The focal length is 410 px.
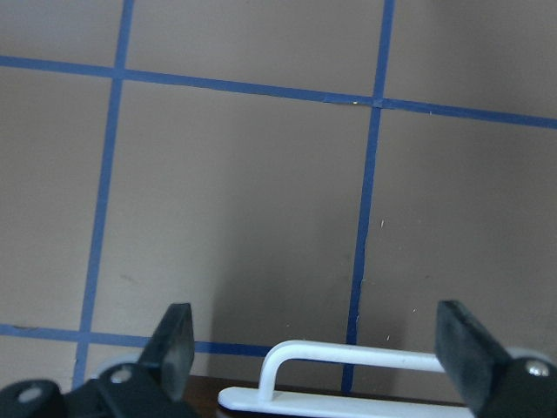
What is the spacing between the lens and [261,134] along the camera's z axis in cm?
37.9

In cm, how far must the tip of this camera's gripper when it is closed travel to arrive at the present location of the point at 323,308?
22.4

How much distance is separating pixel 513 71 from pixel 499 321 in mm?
241

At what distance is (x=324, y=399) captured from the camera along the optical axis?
0.737 ft

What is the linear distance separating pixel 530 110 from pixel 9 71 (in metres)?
0.492

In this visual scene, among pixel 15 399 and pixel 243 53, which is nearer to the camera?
pixel 15 399

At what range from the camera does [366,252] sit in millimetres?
380

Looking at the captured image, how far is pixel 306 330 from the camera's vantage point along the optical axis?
0.374 m

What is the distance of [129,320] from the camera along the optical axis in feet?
1.203

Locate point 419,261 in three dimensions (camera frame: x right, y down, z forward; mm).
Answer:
(126, 50, 382)

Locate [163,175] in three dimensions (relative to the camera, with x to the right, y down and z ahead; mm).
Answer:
(-112, -30, 374)

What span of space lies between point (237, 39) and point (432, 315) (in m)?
0.317

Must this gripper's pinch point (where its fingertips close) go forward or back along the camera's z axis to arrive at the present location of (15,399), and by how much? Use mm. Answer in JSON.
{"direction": "back", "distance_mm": 70}

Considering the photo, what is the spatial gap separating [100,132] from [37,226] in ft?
0.334

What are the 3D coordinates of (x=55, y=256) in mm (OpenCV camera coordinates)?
(-208, 44, 366)

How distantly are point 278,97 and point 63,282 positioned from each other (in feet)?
0.851

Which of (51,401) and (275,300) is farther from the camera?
(275,300)

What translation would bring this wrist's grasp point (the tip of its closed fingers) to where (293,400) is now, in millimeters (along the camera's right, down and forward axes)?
(-7, 65, 60)

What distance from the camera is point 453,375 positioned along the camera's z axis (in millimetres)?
127

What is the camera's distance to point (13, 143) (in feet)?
1.210

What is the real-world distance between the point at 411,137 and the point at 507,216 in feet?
0.392

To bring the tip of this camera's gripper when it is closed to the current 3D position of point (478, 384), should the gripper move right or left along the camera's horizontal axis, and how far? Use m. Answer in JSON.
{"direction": "right", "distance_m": 0.041}

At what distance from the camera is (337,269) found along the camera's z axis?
0.378 meters

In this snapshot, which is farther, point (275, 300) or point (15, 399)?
point (275, 300)

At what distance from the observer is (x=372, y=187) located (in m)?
0.382
